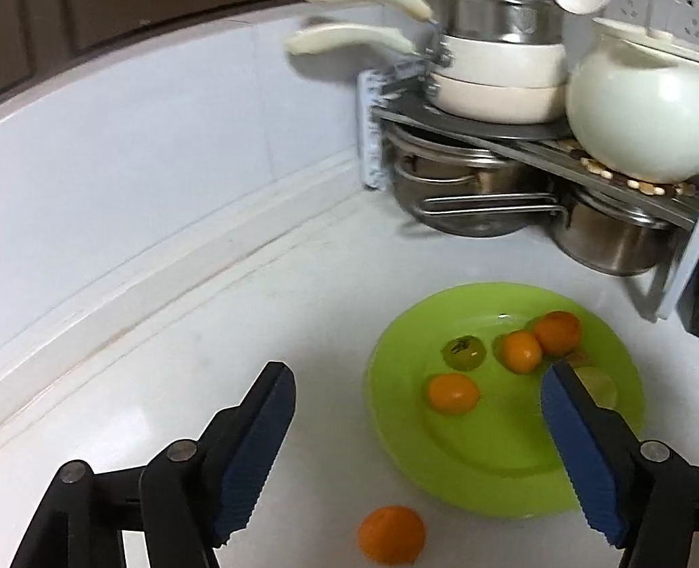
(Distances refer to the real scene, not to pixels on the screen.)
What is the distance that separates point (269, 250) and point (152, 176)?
6.40 inches

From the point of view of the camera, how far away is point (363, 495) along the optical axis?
0.261 meters

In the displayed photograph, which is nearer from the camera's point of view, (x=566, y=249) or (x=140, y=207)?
(x=140, y=207)

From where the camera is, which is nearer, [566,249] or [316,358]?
[316,358]

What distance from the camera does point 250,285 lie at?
431mm

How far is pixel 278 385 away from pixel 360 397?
0.227m

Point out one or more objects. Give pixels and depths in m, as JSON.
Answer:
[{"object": "white ceramic pot", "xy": [646, 113], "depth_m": 0.238}, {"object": "small green tomato", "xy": [465, 353], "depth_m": 0.307}, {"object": "lime green plate", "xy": [491, 464], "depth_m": 0.258}, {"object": "corner rack", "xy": [558, 153], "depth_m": 0.339}]

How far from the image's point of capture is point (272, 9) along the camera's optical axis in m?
0.388

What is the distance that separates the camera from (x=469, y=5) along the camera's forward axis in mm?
330

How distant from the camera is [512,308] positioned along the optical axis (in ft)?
1.168

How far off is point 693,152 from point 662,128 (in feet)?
0.125

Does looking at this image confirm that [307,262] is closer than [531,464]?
No

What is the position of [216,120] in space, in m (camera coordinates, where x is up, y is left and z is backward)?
(0.158, 0.137, -0.379)

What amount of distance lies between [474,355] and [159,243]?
12.68 inches

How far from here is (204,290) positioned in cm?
43.0

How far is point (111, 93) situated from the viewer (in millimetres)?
291

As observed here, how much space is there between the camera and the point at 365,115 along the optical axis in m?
0.463

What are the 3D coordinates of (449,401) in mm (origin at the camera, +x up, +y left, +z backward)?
(-84, -68, -281)
